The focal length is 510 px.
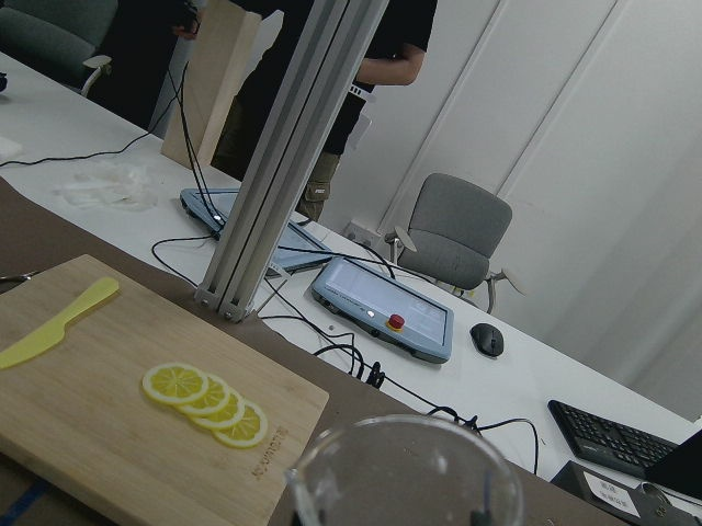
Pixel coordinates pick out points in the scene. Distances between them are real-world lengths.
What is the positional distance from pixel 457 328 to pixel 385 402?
0.561m

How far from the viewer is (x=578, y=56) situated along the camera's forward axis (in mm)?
2127

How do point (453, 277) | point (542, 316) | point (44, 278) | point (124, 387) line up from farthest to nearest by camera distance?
point (542, 316)
point (453, 277)
point (44, 278)
point (124, 387)

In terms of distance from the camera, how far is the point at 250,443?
459mm

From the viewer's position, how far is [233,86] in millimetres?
1228

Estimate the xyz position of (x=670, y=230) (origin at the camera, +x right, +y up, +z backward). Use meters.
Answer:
(1.441, 0.139, -2.290)

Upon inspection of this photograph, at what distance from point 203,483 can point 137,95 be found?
236.8cm

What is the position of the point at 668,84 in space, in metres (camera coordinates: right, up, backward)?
(1.318, 0.736, -2.105)

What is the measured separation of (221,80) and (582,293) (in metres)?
2.017

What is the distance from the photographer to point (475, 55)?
2.192m

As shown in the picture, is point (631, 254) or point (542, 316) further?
point (542, 316)

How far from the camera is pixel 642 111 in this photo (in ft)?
7.076

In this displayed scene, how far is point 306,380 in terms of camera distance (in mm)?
570

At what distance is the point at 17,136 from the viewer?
101.1 cm

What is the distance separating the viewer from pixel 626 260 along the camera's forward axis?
7.801 ft

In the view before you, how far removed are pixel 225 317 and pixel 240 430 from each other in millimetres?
182

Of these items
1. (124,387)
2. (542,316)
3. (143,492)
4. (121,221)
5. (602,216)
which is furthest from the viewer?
(542,316)

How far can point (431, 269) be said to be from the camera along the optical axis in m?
2.068

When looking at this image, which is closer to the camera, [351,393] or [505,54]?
[351,393]

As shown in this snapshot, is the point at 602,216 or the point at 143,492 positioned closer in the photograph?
the point at 143,492

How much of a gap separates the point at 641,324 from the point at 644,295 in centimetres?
15.9

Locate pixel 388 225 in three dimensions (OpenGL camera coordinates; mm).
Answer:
(183, 182, -2547)

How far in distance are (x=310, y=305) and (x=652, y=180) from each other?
6.423 ft
